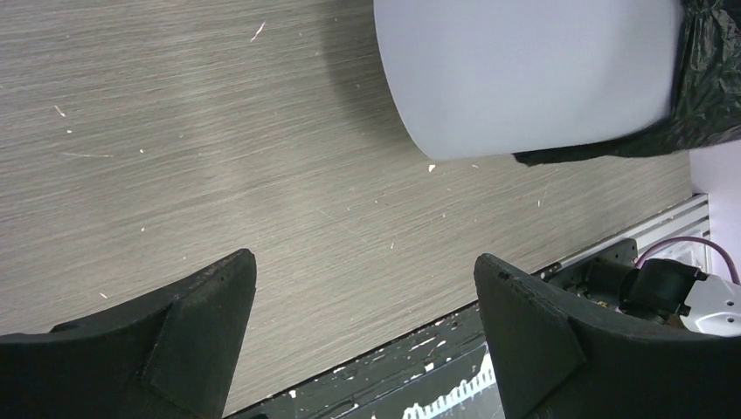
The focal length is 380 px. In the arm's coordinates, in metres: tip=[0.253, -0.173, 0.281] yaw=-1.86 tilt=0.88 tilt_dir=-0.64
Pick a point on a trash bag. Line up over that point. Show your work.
Trash bag: pixel (701, 124)
Going straight down, the gripper lands at: (269, 213)
Gap right in the image ≈ 0.236 m
Gap up in the image ≈ 0.068 m
Image right, in the arm's axes = (cos(yaw), sin(yaw)) = (cos(-1.86), sin(-1.86)) = (-0.285, -0.958)
Image up, in the arm's axes = (-sin(yaw), cos(yaw)) = (0.958, -0.285)
Move = gap right * image right + gap up * image up = 0.236 * (-0.285, -0.958) + 0.068 * (0.958, -0.285) = (-0.002, -0.245) m
Target = tip + move = (0.253, -0.173) + (-0.002, -0.245) = (0.251, -0.418) m
Length of the move = sqrt((-0.002)^2 + (-0.245)^2) = 0.245 m
Lined up to begin with (within 0.02 m)? 0.245 >= 0.02, so no
